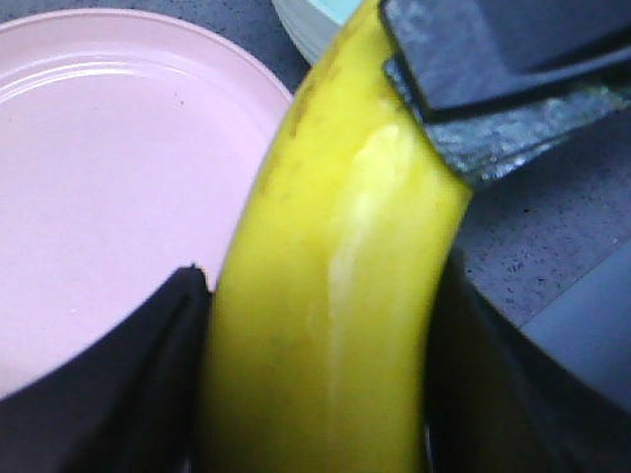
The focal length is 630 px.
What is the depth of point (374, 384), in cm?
9.8
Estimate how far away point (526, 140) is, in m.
0.101
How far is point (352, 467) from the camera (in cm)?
9.5
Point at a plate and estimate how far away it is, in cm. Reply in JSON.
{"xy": [91, 142], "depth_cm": 30.1}
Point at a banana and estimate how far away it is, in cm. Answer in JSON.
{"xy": [312, 381], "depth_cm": 9.7}
